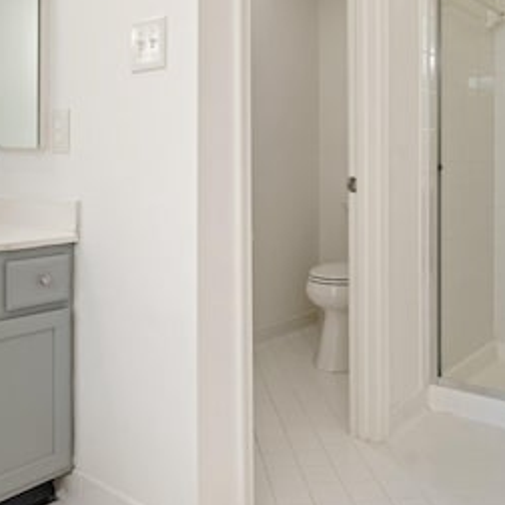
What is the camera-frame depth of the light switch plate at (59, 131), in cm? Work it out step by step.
Edges: (59, 109), (59, 153)
Real size across the line of sight ≈ 13.6 cm
Size in pixels = 153 - 109 = 44 px
Focal length ≈ 590 px
Depth = focal length * real size / size in pixels = 590 * 13.6 / 44 = 182.4 cm
